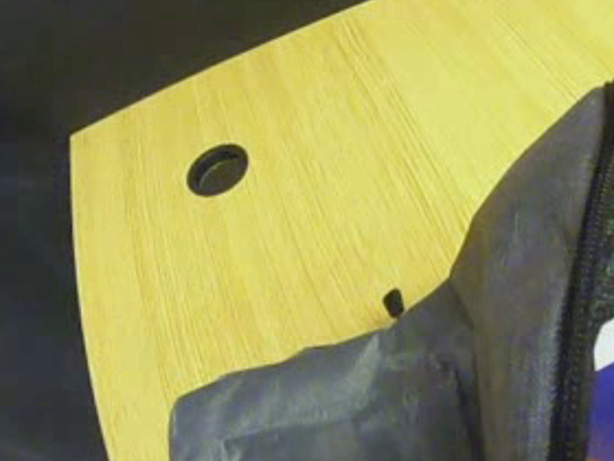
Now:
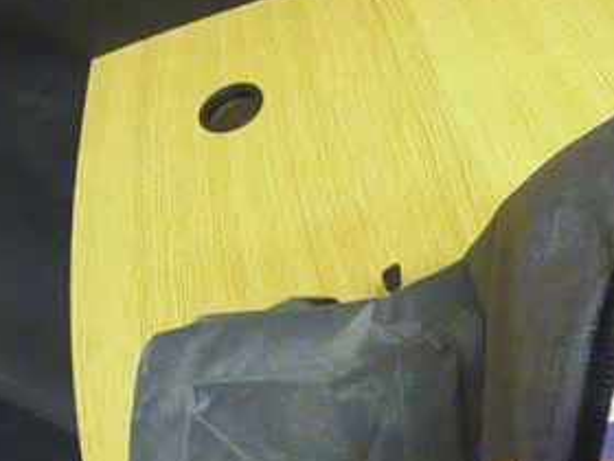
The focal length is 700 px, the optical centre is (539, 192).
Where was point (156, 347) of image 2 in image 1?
[182, 410]
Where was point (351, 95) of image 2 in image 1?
[333, 144]
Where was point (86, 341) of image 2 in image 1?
[113, 413]
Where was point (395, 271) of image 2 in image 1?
[394, 299]
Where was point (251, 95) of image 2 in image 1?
[235, 155]
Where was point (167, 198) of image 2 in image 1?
[169, 265]
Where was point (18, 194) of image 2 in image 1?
[16, 271]
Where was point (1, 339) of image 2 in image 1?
[20, 417]
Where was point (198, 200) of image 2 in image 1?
[200, 264]
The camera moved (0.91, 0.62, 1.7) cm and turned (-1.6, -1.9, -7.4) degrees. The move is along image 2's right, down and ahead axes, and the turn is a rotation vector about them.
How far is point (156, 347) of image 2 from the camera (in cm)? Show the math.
Same point in image 1: (182, 410)
Lens distortion: too large to triangulate
Depth ≈ 37.8 cm
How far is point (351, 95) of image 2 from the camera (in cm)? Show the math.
Same point in image 1: (333, 144)
Lens distortion: too large to triangulate
Depth ≈ 54.5 cm
